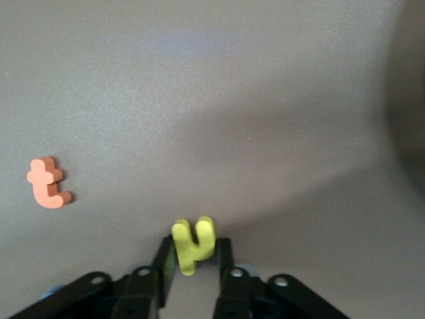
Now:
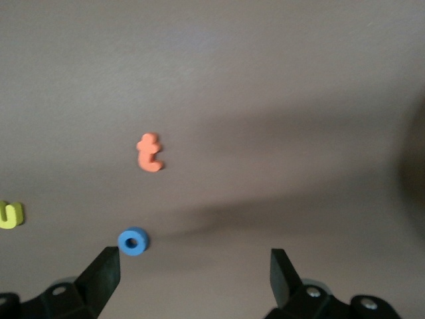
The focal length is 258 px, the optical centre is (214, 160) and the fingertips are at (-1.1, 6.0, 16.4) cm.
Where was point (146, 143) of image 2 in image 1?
[38, 172]
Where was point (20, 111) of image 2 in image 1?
out of view
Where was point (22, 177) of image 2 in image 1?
out of view
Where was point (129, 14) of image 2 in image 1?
out of view
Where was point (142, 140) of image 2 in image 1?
[32, 169]
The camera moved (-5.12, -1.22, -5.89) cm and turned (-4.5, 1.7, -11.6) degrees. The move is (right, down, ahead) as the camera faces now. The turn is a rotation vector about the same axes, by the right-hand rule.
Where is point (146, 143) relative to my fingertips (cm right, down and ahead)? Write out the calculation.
Match in image 1: (38, 172)
Lens distortion: small
Without the rotation = (38, 172) rotated by (4.5, -1.7, 11.6) degrees = (29, 115)
Parallax in x = 29 - 146 = -117 px
Pixels from centre = 29 - 214 = -185 px
Depth = (focal length · move right - pixels from centre · move ahead) / parallax = (258 · (-5.12) - (-185) · (-5.89)) / (-117) = (-1320.96 - 1089.65) / (-117) = -2410.61 / (-117) = 20.6 cm
Right of the camera = (x - centre x) · depth / focal length = (146 - 214) · 20.6 / 258 = -5.4 cm
Down from the camera = (y - centre y) · depth / focal length = (143 - 160) · 20.6 / 258 = -1.4 cm
Offset = (right, down, depth) - fingertips = (-5.4, -1.4, 20.6) - (-1.1, 6.0, 16.4) = (-4.3, -7.4, 4.2) cm
Would the fingertips close on that exact spot? no
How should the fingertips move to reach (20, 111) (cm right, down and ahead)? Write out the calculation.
Match in image 1: out of view, so can't triangulate
Depth ≈ 21.6 cm
Right of the camera ≈ -16.5 cm
Down from the camera ≈ -4.1 cm
Offset = (right, down, depth) - fingertips = (-16.5, -4.1, 21.6) - (-1.1, 6.0, 16.4) = (-15.4, -10.1, 5.2) cm
Would the fingertips close on that exact spot? no
